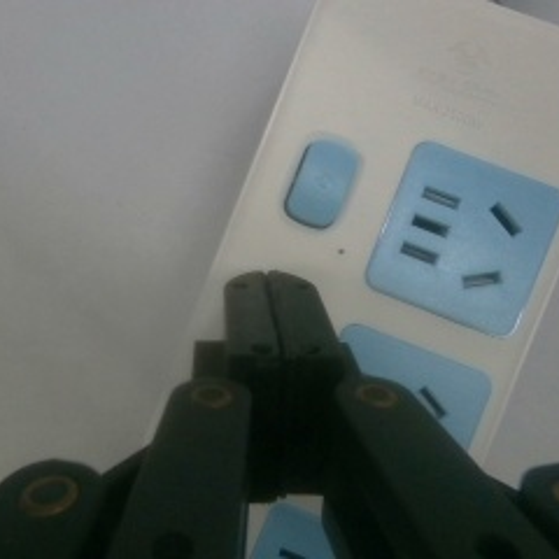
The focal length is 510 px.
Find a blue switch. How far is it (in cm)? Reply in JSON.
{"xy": [322, 185], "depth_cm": 11.0}
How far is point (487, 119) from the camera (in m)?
0.11
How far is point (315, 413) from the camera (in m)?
0.08
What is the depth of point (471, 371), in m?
0.11
